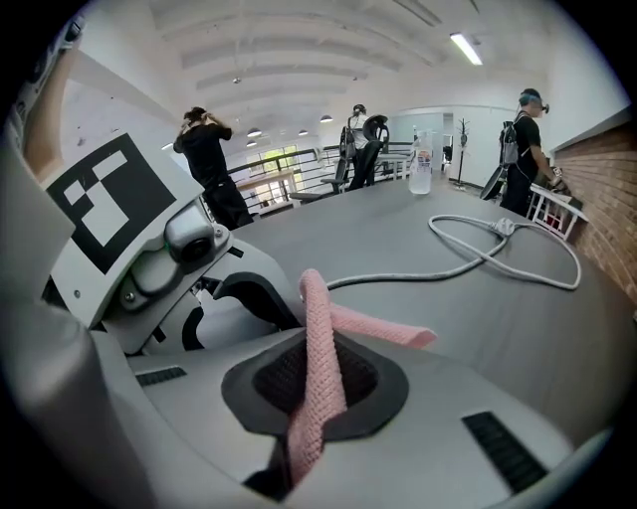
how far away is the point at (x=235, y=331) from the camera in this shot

It's roughly 6.0 inches from the lens.

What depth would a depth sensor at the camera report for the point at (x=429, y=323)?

It's about 4.9 inches away.

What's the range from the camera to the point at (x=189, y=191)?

Depth: 2.6 inches.

